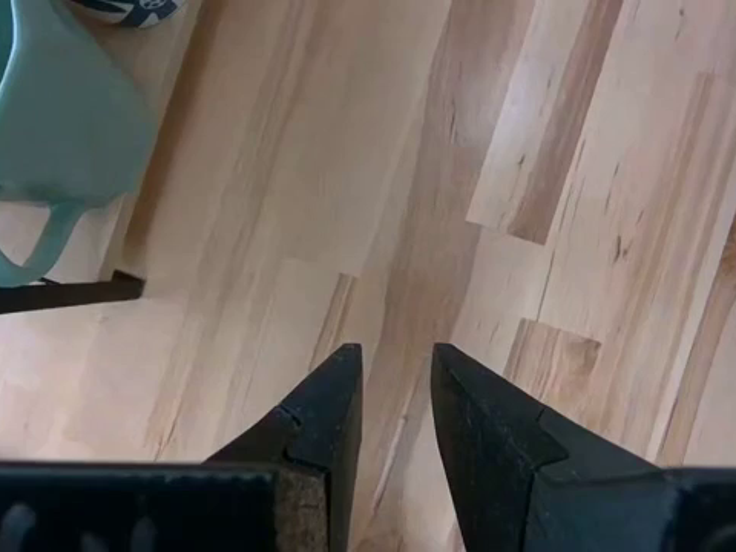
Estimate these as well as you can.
What side-to-side motion aligns the claw with the teal mug?
Answer:
Left by 11.3 centimeters.
How much more forward travel do the fingers need to be level with the teal mug?
Answer:
5.6 centimeters.
In the gripper's frame of reference, is the teal mug up or down from the jaws' axis, and how much?
Answer:
Up by 5.1 centimeters.
